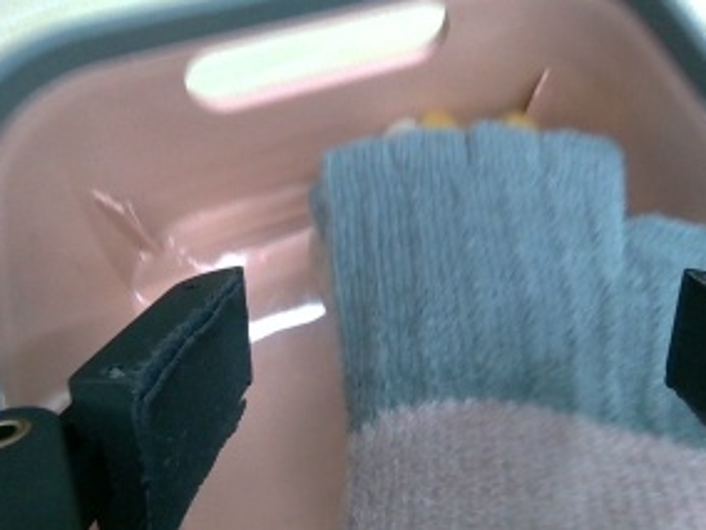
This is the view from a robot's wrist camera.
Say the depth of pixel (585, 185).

Roughly 15.1 centimeters from the viewpoint.

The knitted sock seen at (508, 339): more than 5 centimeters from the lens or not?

Yep.

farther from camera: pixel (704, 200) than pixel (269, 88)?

Nope.

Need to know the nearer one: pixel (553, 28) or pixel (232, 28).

The closer one is pixel (232, 28).

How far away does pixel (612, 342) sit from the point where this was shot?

About 12.9 centimeters from the camera.

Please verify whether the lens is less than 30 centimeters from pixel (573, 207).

Yep.

